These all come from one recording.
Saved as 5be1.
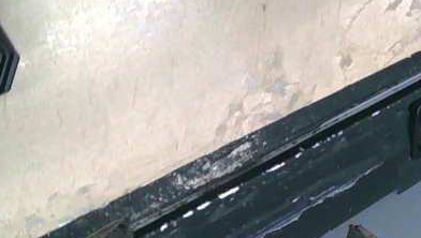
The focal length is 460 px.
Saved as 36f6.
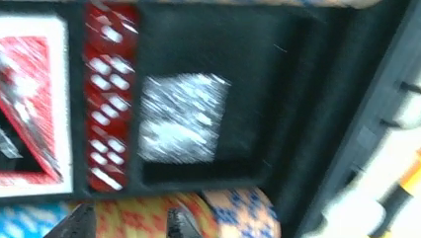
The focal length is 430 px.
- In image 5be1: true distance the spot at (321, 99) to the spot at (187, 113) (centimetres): 12.2
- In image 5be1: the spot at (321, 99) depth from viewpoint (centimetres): 37.6
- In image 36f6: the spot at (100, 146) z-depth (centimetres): 18.8
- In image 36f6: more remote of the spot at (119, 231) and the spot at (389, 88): spot at (119, 231)
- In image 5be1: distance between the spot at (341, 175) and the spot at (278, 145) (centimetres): 9.1
